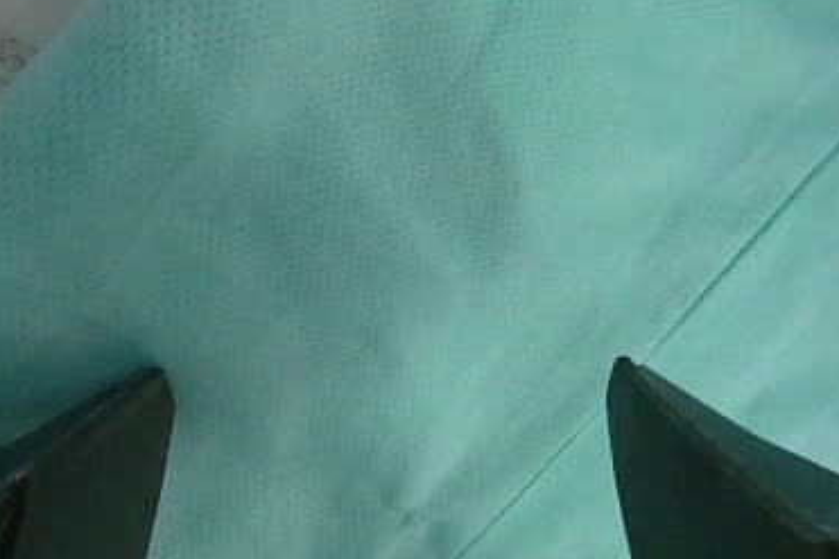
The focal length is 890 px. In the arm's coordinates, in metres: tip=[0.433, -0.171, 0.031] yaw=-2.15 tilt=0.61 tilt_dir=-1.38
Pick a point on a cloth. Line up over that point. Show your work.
Cloth: pixel (566, 50)
Going straight down, the gripper lands at: (337, 337)
Gap right in the image ≈ 0.048 m
Gap up in the image ≈ 0.048 m
Image right, in the arm's axes = (cos(yaw), sin(yaw)) = (cos(-2.15), sin(-2.15)) = (-0.547, -0.837)
Image up, in the arm's axes = (-sin(yaw), cos(yaw)) = (0.837, -0.547)
Move = gap right * image right + gap up * image up = 0.048 * (-0.547, -0.837) + 0.048 * (0.837, -0.547) = (0.014, -0.066) m
Goal = tip + move = (0.433, -0.171) + (0.014, -0.066) = (0.447, -0.237) m
Length of the move = sqrt(0.014^2 + (-0.066)^2) = 0.067 m
Lined up already (within 0.02 m)? 0.067 >= 0.02, so no
